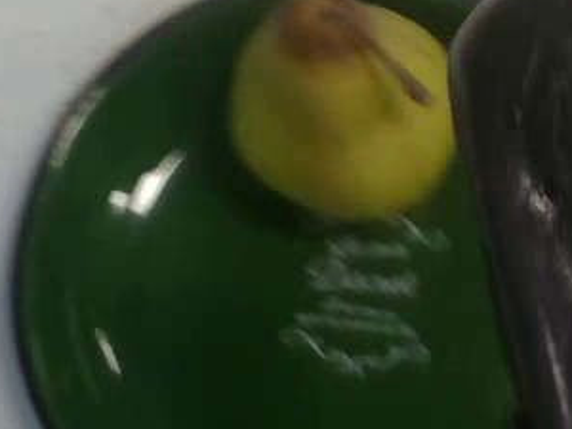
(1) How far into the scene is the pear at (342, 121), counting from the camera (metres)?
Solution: 0.366
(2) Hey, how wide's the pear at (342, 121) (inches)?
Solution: 3.1
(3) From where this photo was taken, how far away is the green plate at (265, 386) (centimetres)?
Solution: 40.5
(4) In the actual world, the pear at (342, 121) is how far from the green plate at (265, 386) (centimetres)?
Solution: 10.1
